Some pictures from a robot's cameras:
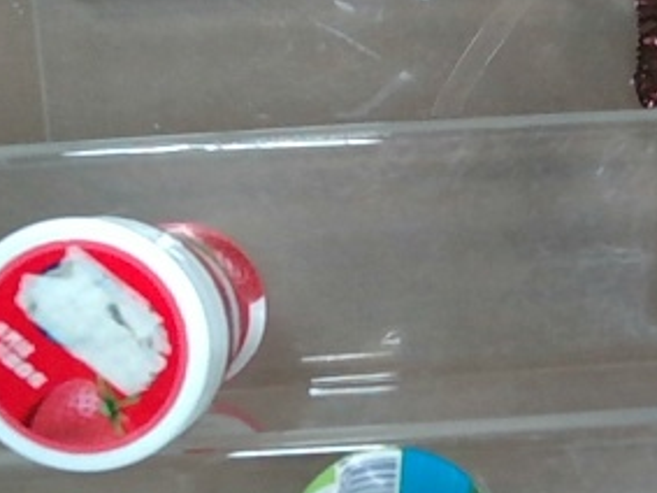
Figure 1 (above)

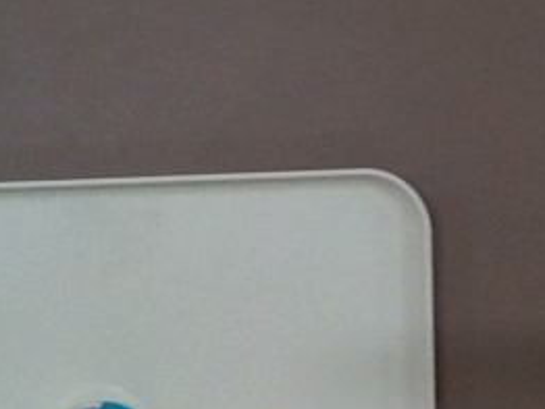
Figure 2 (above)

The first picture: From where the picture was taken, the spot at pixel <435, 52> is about 357mm away.
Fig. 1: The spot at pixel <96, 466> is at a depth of 198mm.
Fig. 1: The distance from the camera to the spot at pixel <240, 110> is 366mm.
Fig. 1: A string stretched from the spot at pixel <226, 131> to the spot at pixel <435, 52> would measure 88mm.
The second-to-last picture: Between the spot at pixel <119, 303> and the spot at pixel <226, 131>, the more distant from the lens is the spot at pixel <226, 131>.
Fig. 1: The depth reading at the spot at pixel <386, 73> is 359mm.
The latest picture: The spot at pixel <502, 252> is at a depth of 424mm.
